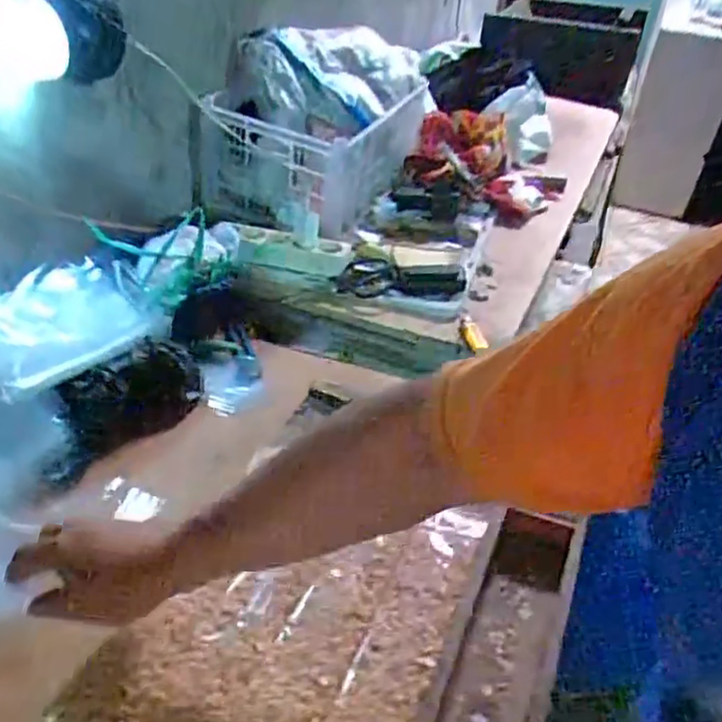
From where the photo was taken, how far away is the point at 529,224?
131.7cm

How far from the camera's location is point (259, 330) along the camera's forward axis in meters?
0.981

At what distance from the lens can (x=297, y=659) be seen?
0.531 m

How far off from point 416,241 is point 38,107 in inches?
24.41

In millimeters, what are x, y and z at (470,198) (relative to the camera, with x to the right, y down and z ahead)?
(212, -313, 1301)

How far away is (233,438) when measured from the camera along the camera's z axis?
874 mm

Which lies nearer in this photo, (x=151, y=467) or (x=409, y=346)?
(x=151, y=467)

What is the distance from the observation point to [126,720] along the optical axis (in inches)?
19.41

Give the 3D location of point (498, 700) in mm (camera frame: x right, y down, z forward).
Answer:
(112, 276, 548)

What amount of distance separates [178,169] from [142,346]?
44.7 centimetres

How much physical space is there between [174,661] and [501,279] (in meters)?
0.813

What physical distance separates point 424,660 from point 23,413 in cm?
52.7

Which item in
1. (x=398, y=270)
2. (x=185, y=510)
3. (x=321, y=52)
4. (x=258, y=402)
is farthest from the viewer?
(x=321, y=52)

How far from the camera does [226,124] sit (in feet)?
3.565

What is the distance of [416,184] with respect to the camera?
1324 millimetres

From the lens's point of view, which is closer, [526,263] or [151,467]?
[151,467]

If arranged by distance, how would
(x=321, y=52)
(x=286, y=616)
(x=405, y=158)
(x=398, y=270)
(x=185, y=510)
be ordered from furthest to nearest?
(x=405, y=158), (x=321, y=52), (x=398, y=270), (x=185, y=510), (x=286, y=616)

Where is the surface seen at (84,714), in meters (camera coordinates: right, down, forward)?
(-0.204, 0.260, 0.496)

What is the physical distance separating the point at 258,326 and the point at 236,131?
1.170ft

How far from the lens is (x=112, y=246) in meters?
0.957

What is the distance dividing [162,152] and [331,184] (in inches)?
11.27

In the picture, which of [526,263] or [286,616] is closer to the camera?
[286,616]

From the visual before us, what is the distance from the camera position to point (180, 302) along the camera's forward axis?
92.8cm
